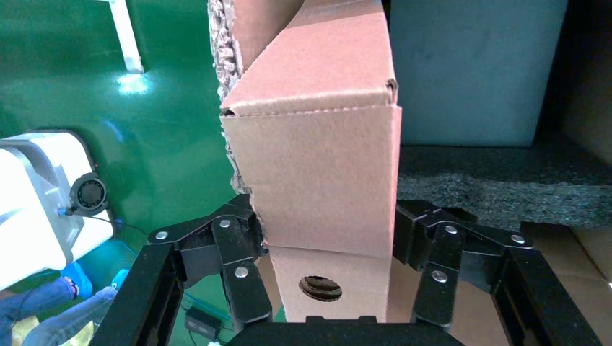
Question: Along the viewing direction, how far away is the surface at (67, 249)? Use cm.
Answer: Around 149.8 cm.

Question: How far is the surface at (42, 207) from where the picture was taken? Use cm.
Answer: Around 140.3 cm.

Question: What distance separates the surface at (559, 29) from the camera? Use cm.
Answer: Its depth is about 29.6 cm.

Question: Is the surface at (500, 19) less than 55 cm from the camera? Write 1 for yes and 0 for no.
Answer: 1

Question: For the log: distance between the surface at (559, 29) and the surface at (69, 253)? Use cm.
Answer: Best guess: 191.5 cm.

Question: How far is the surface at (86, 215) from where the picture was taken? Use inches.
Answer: The depth is 61.5 in.

